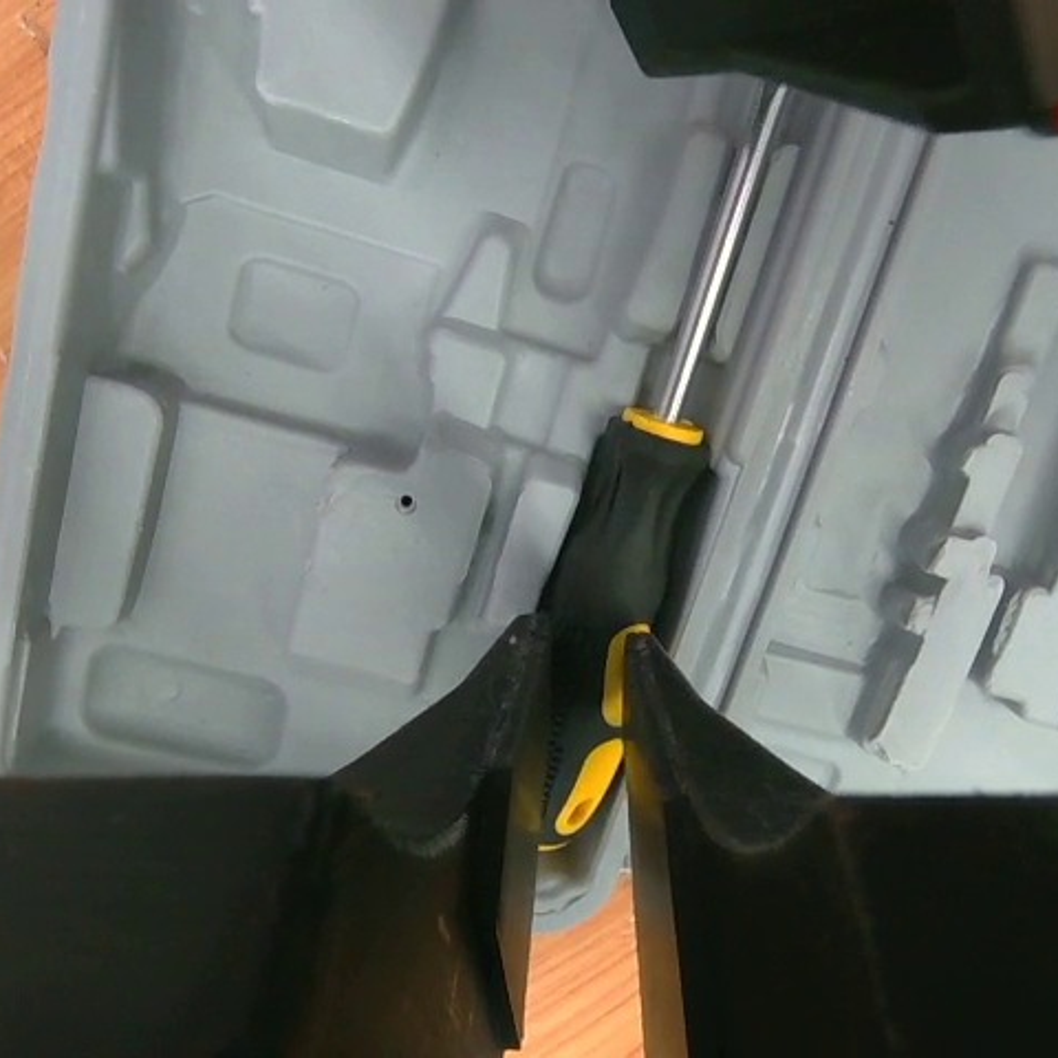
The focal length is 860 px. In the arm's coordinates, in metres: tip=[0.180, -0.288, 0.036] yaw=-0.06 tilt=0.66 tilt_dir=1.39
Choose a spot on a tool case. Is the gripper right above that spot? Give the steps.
Tool case: at (362, 252)
Going straight down, the gripper lands at: (584, 643)
Error right in the picture ≈ -0.038 m
Error up in the picture ≈ 0.065 m
Picture right, in the arm's axes = (cos(yaw), sin(yaw)) = (cos(-0.06), sin(-0.06)) = (0.998, -0.060)
Picture up, in the arm's axes = (-sin(yaw), cos(yaw)) = (0.060, 0.998)
Move = error right × picture right + error up × picture up = -0.038 × (0.998, -0.060) + 0.065 × (0.060, 0.998) = (-0.034, 0.067) m
Goal = tip + move = (0.180, -0.288) + (-0.034, 0.067) = (0.146, -0.221) m
Length of the move = √((-0.034)² + 0.067²) = 0.075 m
Lined up (within 0.02 m)? 0.075 ≥ 0.02, so no
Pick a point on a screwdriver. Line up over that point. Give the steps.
Screwdriver: at (651, 461)
Going straight down, the gripper lands at: (584, 643)
Error right in the picture ≈ 0.009 m
Error up in the picture ≈ 0.033 m
Picture right, in the arm's axes = (cos(yaw), sin(yaw)) = (cos(-0.06), sin(-0.06)) = (0.998, -0.060)
Picture up, in the arm's axes = (-sin(yaw), cos(yaw)) = (0.060, 0.998)
Move = error right × picture right + error up × picture up = 0.009 × (0.998, -0.060) + 0.033 × (0.060, 0.998) = (0.011, 0.032) m
Goal = tip + move = (0.180, -0.288) + (0.011, 0.032) = (0.191, -0.256) m
Length of the move = √(0.011² + 0.032²) = 0.034 m
Lined up before the move (within 0.02 m)? 0.034 ≥ 0.02, so no
